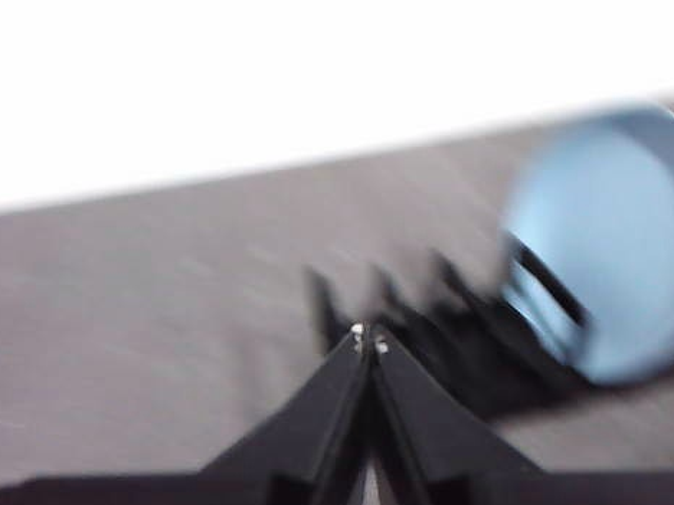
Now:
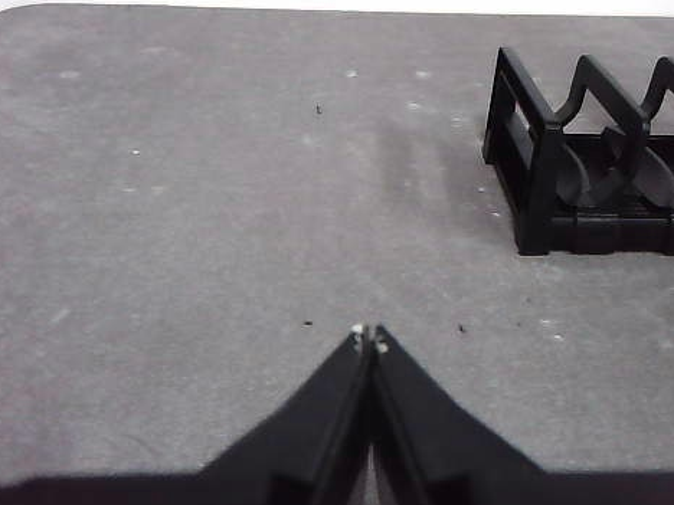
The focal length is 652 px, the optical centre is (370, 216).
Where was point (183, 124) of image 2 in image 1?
[40, 373]
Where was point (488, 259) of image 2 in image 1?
hidden
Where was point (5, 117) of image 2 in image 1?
out of view
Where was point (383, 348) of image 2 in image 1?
on the gripper
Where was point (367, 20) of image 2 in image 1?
[202, 186]
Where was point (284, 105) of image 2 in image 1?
[134, 323]
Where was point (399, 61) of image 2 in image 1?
[235, 236]
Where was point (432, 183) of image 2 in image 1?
[274, 390]
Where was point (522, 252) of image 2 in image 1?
hidden
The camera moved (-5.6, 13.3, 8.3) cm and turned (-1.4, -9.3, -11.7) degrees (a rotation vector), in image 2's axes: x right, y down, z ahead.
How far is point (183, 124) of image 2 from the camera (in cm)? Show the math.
Match in image 1: (40, 373)
Lens distortion: small
Corrected for the turn = (40, 373) rotated by (1.4, 9.3, 11.7) degrees = (143, 292)
Parallax in y = 292 − 124 = 168 px
Pixels from centre = 292 − 216 = 76 px
Depth = (focal length × move down − pixels from centre × move ahead) / parallax = (652 × 13.3 − 76 × 8.3) / 168 = (8671.6 − 630.8) / 168 = 8040.8 / 168 = 47.9 cm
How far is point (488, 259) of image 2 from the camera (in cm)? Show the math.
Match in image 1: hidden, so can't triangulate
Estimated depth ≈ 35.7 cm
